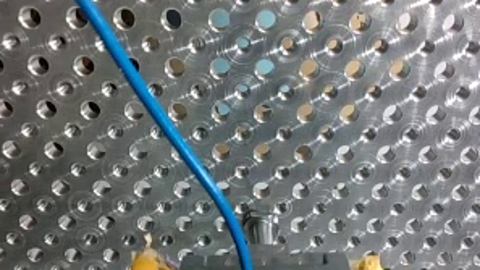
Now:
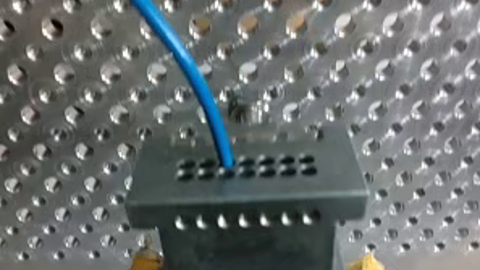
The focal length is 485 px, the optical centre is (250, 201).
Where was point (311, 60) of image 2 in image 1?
[315, 181]
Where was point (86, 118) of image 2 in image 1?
[116, 226]
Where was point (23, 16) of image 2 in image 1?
[73, 141]
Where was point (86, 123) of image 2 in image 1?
[115, 230]
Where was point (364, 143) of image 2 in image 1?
[364, 253]
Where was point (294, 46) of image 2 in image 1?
[301, 169]
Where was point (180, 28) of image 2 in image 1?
[204, 153]
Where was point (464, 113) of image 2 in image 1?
[453, 231]
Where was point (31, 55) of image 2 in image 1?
[75, 172]
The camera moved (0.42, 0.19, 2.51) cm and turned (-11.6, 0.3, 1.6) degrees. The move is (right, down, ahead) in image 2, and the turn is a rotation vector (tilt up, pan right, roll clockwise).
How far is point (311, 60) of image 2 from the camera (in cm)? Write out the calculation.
Match in image 1: (315, 181)
Lens distortion: small
Corrected for the turn = (315, 181) rotated by (11.6, -0.3, -1.6) degrees = (312, 79)
Disparity in y = 79 − 60 = 19 px
Pixels from centre = 79 − 201 = -122 px
Depth = (focal length × move down − pixels from centre × move ahead) / disparity = (485 × 0.19 − (-122) × 2.51) / 19 = (92.15 − (-306.22)) / 19 = 398.37 / 19 = 21.0 cm
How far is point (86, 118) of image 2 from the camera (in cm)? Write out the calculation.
Match in image 1: (116, 226)
Lens distortion: small
Corrected for the turn = (116, 226) rotated by (11.6, -0.3, -1.6) degrees = (111, 131)
Disparity in x = 111 − 86 = 25 px
Pixels from centre = 111 − 250 = -139 px
Depth = (focal length × move right − pixels from centre × move ahead) / disparity = (485 × 0.42 − (-139) × 2.51) / 25 = (203.7 − (-348.89)) / 25 = 552.59 / 25 = 22.1 cm
